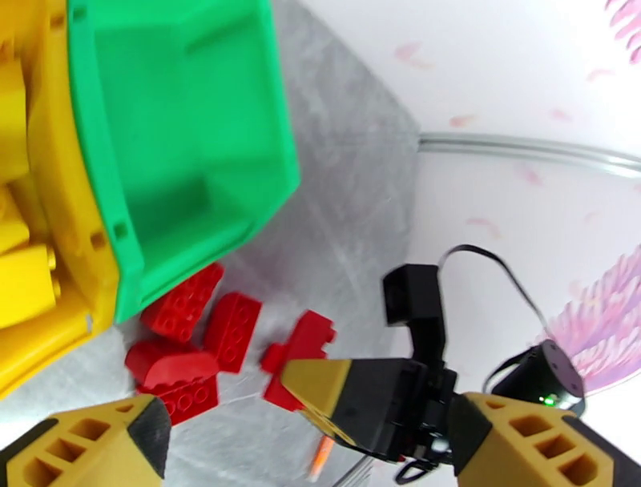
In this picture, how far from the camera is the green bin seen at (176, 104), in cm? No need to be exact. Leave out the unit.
20
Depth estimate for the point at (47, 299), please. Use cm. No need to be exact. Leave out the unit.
12
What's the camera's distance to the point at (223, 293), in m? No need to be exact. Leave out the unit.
0.27
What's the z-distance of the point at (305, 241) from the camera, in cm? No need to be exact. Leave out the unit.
35
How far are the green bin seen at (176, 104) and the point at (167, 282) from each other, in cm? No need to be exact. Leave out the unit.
12
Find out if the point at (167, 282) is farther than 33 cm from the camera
nope
